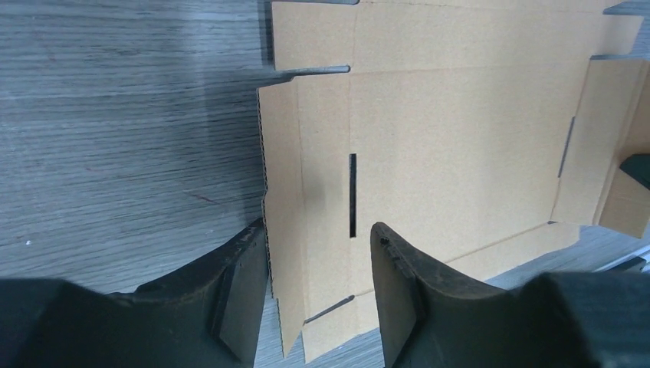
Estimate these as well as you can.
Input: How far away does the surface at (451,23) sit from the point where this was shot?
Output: 173 mm
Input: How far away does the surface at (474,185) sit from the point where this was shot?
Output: 230 mm
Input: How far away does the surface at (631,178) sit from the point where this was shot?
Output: 241 mm
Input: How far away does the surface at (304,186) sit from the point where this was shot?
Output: 170 mm
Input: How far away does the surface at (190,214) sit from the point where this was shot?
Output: 151 mm
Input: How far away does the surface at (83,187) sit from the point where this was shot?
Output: 128 mm
